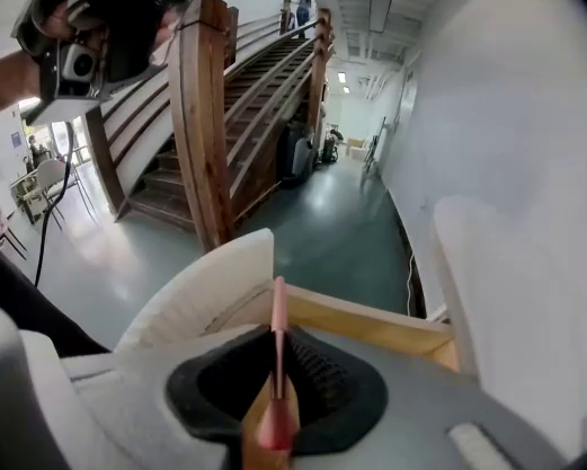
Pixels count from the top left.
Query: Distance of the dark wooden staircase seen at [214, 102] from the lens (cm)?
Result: It's 56 centimeters away.
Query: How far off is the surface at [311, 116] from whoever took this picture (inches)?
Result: 91 inches or so.
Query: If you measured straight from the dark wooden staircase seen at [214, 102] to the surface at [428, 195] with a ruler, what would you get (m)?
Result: Just about 1.62 meters.
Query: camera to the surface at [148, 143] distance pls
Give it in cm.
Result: I'd say 138 centimeters.
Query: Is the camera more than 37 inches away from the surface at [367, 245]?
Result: yes
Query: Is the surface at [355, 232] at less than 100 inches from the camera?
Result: yes
